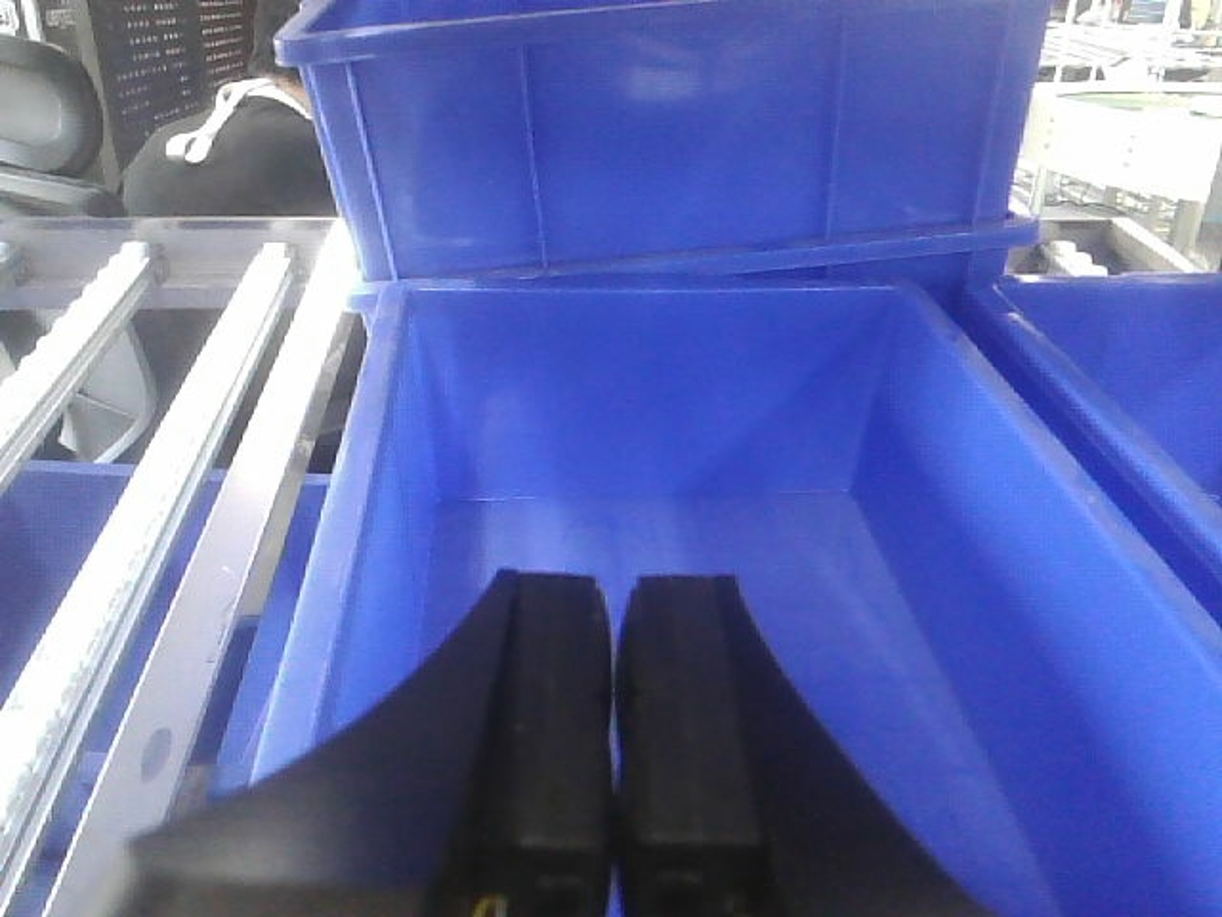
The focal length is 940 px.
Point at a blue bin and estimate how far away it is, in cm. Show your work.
Pixel: (520, 134)
Endpoints: (323, 140), (1018, 140)
Size in the image = 1018 - 323 = 695 px
Physical size ≈ 42.9 cm
Depth = focal length * physical size / size in the image = 940 * 42.9 / 695 = 58.0 cm
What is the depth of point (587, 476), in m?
0.667
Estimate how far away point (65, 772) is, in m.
0.511
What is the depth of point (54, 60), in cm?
103.4
